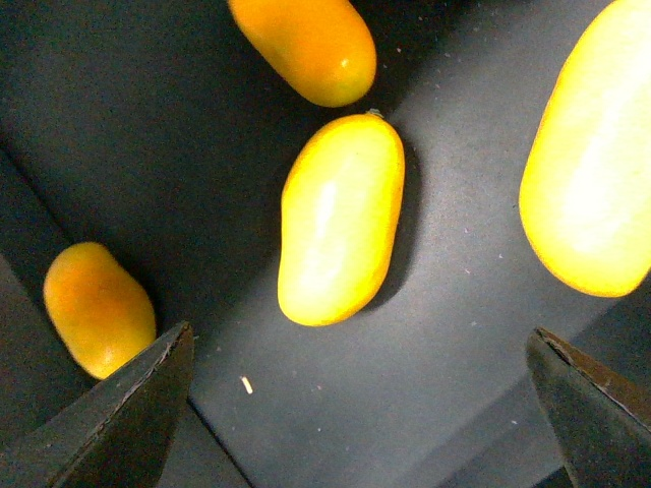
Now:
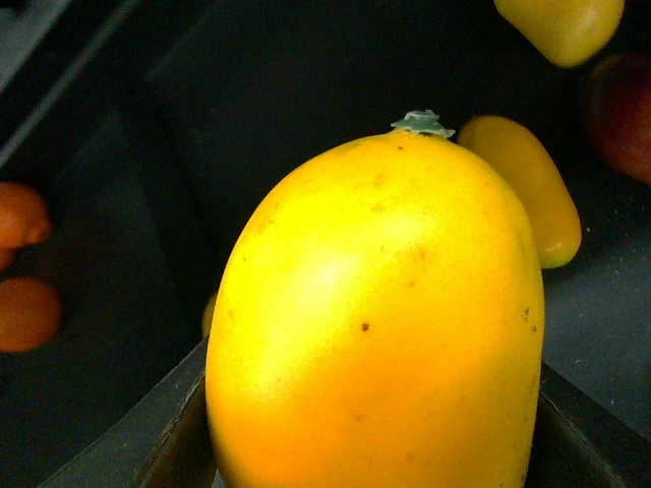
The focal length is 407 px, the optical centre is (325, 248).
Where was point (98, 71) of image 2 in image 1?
out of view
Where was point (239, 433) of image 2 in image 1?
moved
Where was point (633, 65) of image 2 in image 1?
out of view
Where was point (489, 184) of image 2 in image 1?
moved
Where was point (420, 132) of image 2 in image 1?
moved
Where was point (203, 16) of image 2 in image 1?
out of view
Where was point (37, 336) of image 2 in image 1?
out of view
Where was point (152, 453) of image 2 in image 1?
on the gripper
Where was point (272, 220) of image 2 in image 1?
moved
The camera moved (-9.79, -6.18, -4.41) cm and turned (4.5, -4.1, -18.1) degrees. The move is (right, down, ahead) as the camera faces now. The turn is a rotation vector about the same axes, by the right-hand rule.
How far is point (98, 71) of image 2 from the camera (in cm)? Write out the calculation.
Match in image 1: out of view, so can't triangulate
Estimated depth ≈ 51.7 cm
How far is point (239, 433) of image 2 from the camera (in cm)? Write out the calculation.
Match in image 1: it moved, so can't triangulate
Estimated depth ≈ 6.5 cm
